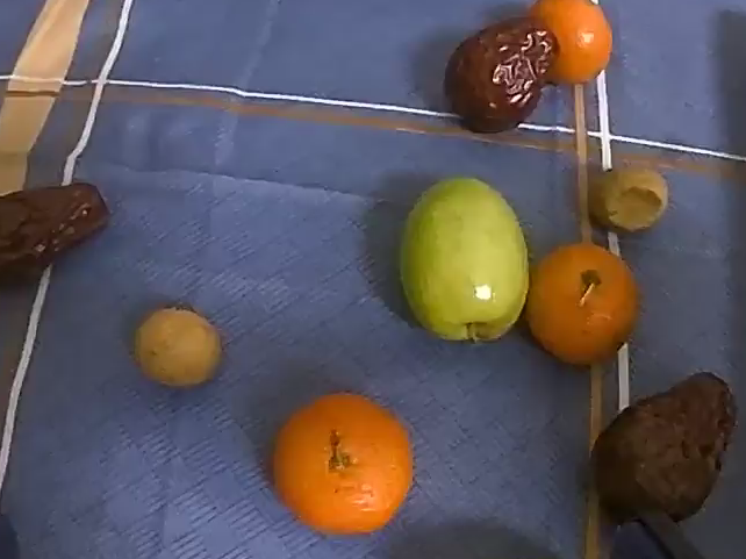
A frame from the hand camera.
The large orange at (x=344, y=451) measures 1.5 inches across.
